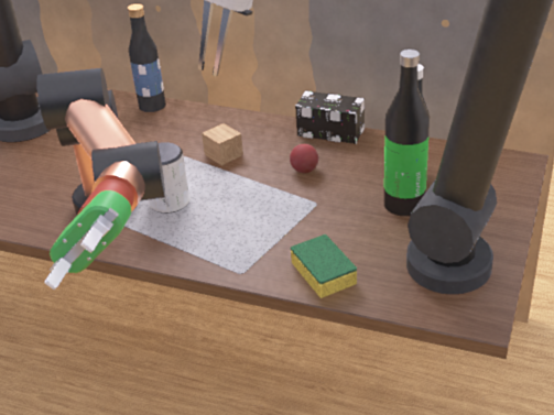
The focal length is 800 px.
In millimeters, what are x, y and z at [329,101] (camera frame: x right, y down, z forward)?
(108, -217, 1641)

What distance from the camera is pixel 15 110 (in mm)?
1711

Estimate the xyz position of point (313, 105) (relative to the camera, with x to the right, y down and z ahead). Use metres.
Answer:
(0.074, -0.208, 1.634)

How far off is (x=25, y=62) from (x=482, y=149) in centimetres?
98.7

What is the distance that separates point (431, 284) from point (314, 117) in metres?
0.517

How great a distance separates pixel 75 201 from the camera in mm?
1471

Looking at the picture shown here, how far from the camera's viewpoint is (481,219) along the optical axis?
120.6 centimetres

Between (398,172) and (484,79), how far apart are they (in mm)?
356

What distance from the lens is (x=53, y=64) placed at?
2132 millimetres

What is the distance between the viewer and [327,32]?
5.825ft

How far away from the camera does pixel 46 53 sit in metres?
2.119

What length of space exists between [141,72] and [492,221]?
812 millimetres

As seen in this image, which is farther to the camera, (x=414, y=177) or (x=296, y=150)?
(x=296, y=150)

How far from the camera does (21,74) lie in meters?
1.663

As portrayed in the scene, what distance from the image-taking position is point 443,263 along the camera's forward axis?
1.258 m
